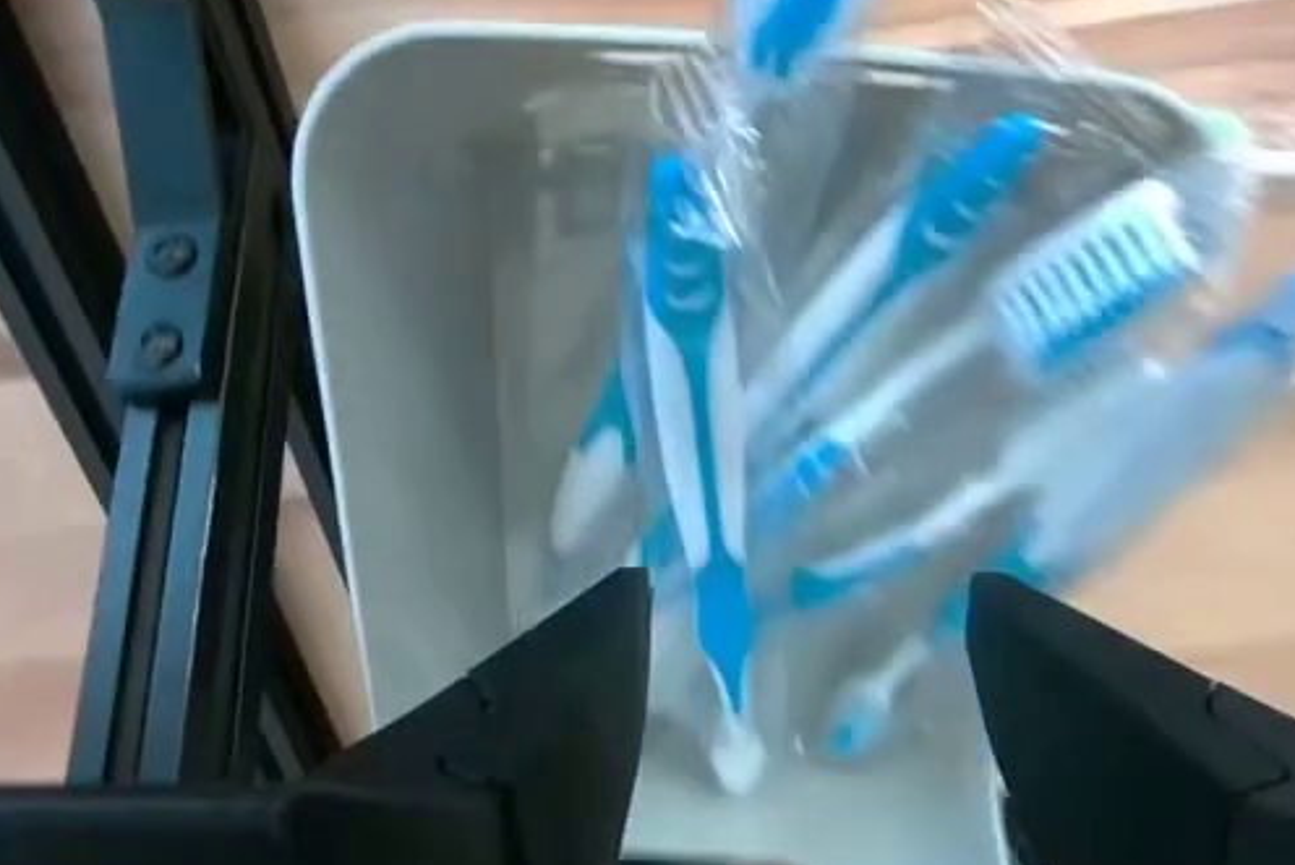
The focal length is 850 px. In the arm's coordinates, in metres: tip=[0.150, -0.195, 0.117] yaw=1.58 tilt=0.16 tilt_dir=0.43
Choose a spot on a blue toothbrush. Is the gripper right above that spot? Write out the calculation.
Blue toothbrush: pixel (687, 333)
Where the gripper would land: (776, 460)
Gap right in the image ≈ -0.014 m
Gap up in the image ≈ 0.025 m
Image right, in the arm's axes = (cos(yaw), sin(yaw)) = (cos(1.58), sin(1.58)) = (-0.009, 1.000)
Image up, in the arm's axes = (-sin(yaw), cos(yaw)) = (-1.000, -0.009)
Move = gap right × image right + gap up × image up = -0.014 × (-0.009, 1.000) + 0.025 × (-1.000, -0.009) = (-0.025, -0.014) m
Target = tip + move = (0.150, -0.195) + (-0.025, -0.014) = (0.125, -0.209) m
Length of the move = √((-0.025)² + (-0.014)²) = 0.029 m
Lined up (within 0.02 m)? 0.029 ≥ 0.02, so no
